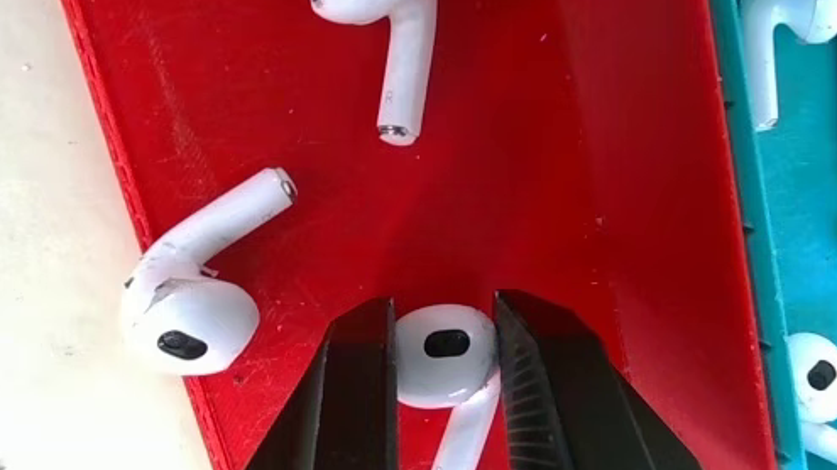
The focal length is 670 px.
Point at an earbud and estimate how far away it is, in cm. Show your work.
Position in the image: (188, 320)
Edge pixels: (170, 373), (224, 193)
Size in the image = √((224 − 170)² + (373 − 193)²) = 188 px
True size ≈ 2.5 cm
Depth = focal length × true size ÷ size in the image = 670 × 2.5 ÷ 188 = 8.9 cm
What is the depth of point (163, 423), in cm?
10.8
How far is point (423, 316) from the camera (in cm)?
9.4
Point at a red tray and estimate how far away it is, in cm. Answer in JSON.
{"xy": [567, 178], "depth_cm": 11.1}
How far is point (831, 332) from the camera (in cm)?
12.8
